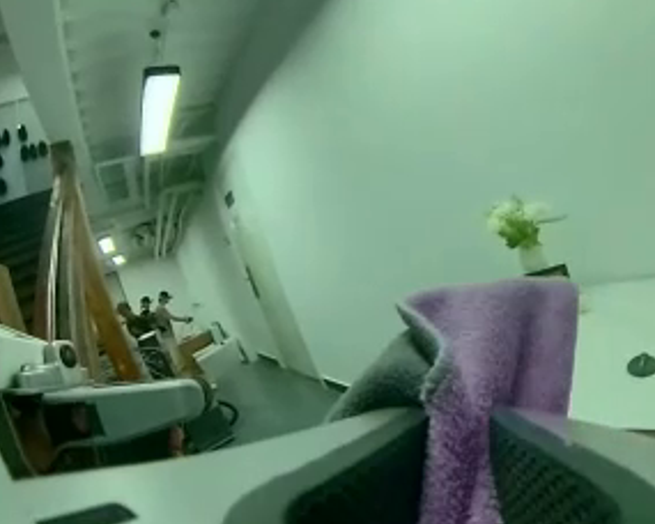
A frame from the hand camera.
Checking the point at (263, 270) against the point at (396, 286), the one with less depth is the point at (396, 286).
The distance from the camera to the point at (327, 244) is 2.01 m.
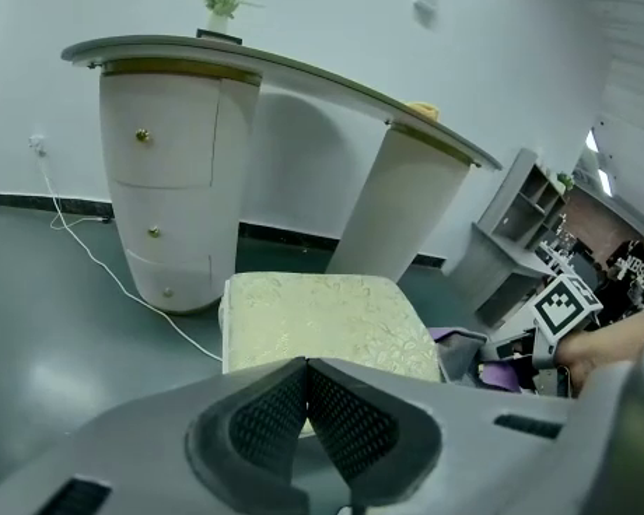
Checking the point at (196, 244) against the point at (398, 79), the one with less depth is the point at (196, 244).
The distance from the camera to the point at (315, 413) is 0.10 m.
